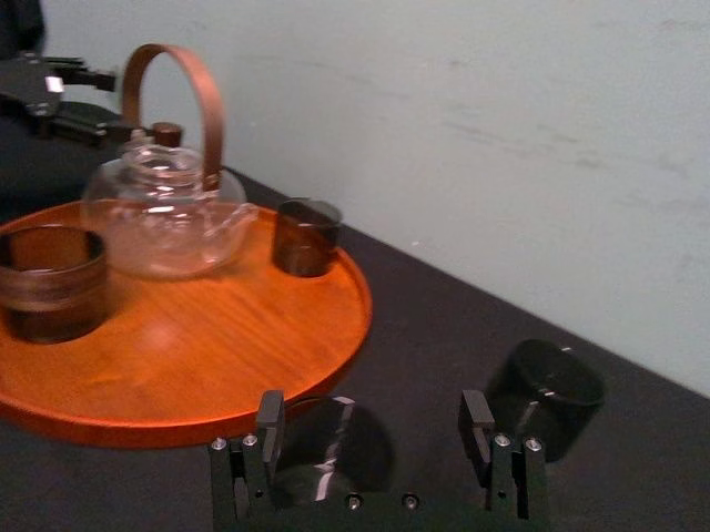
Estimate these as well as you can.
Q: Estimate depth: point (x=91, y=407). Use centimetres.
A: Close to 26.2 centimetres.
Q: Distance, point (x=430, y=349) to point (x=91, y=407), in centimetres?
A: About 26.2 centimetres.
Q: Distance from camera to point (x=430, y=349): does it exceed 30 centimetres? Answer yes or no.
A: Yes
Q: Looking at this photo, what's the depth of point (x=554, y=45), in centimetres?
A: 41.6 centimetres.
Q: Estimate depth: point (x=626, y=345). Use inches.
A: Roughly 18.2 inches.
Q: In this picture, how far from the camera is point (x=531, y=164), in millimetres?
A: That's 458 millimetres.
